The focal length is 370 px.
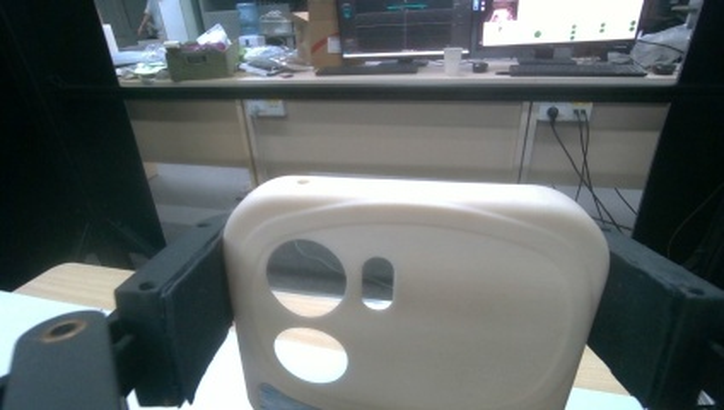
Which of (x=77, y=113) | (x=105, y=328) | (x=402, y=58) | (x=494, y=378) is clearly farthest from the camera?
(x=402, y=58)

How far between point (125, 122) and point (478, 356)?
1459 mm

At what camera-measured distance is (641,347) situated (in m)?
0.072

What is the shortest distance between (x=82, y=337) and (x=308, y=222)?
43 mm

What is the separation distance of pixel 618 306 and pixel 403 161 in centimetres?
157.8

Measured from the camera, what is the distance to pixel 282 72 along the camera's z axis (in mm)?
1653

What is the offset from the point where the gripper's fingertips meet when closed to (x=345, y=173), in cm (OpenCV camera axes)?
(-8.3, -15.3, 161.0)

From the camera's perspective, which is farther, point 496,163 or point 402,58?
point 402,58

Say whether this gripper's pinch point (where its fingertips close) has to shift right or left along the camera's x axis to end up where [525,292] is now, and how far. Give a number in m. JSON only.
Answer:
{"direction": "right", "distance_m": 0.025}

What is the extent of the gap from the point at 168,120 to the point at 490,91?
1492mm

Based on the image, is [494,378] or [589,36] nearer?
[494,378]

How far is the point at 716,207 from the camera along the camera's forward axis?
1.031 m

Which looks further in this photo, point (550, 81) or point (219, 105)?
point (219, 105)

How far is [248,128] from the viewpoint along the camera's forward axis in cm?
167.9

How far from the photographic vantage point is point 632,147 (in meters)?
1.353

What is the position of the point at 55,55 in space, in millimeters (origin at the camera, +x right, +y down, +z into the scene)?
(-962, -470, 1157)

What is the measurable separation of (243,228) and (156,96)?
4.209ft

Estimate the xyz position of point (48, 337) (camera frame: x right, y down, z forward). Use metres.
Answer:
(-0.051, 0.022, 0.060)

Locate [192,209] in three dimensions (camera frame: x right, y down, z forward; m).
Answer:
(-0.986, 0.024, 2.151)

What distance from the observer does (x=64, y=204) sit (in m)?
1.364

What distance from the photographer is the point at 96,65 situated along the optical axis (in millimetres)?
1168

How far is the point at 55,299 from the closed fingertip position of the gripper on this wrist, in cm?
60.5

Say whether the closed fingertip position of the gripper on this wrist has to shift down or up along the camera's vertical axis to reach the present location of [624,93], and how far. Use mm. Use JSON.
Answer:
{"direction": "up", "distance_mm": 287}

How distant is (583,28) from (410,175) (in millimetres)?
978

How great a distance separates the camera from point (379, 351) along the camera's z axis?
0.280ft

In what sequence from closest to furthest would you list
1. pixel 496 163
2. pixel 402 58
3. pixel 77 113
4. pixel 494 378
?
pixel 494 378 < pixel 77 113 < pixel 496 163 < pixel 402 58

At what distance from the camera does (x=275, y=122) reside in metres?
1.655
